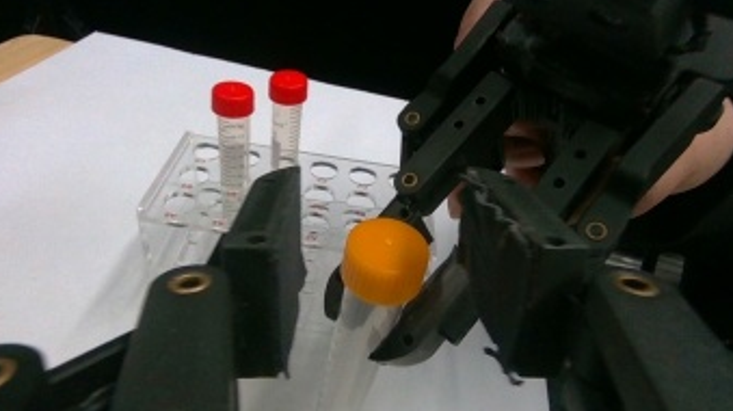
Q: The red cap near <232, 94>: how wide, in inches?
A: Around 0.7 in.
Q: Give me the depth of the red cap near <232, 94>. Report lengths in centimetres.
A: Around 23.1 cm.
